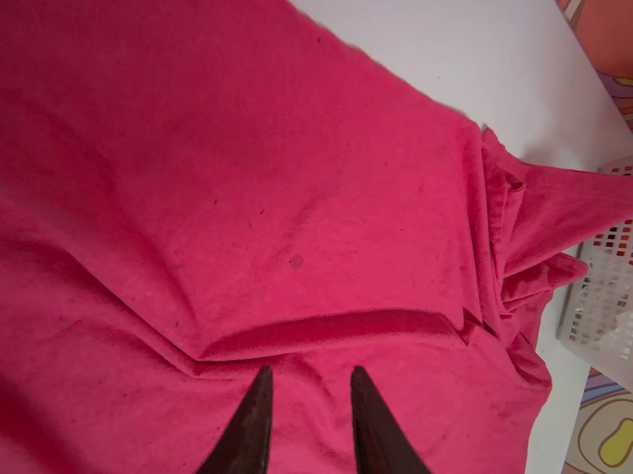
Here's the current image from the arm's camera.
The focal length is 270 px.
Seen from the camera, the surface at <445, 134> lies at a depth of 25.1 cm.
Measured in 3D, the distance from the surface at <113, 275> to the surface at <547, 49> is 47.9 cm.
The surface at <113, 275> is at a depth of 14.3 cm.
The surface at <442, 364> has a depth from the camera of 29.3 cm.
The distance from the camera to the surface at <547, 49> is 31.7 cm.
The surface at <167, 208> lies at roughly 15.2 cm from the camera.
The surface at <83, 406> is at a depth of 14.5 cm.
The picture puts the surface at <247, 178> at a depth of 17.2 cm.
